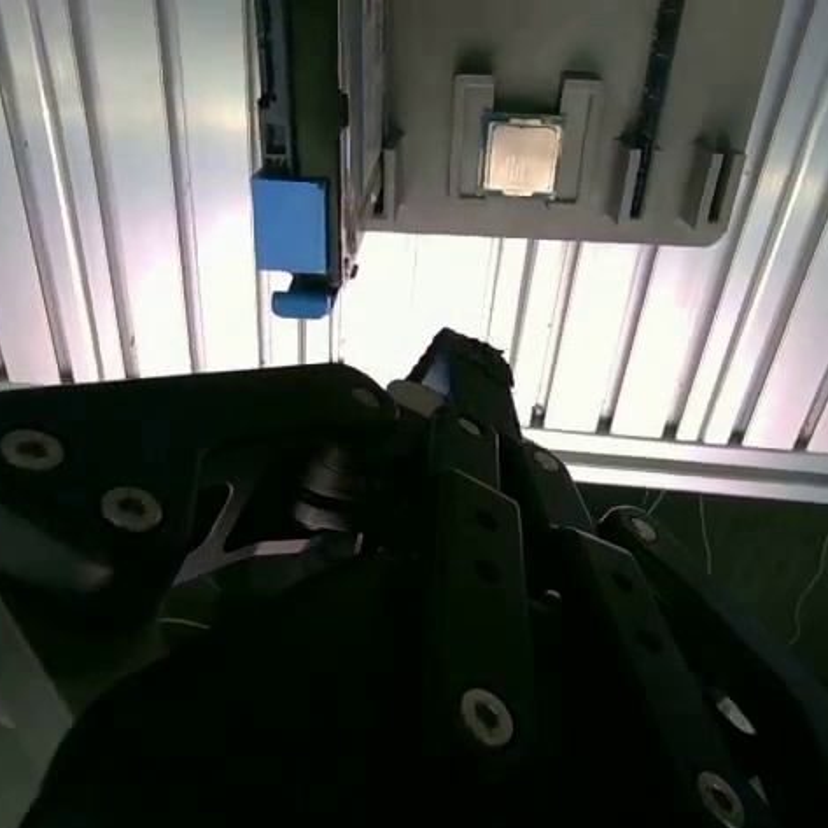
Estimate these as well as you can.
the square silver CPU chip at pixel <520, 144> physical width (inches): 1.3
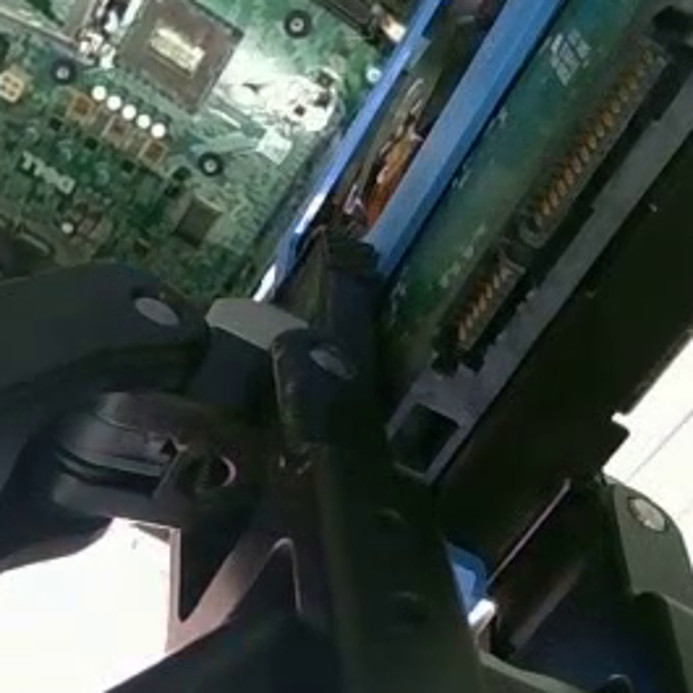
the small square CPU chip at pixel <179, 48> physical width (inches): 1.7
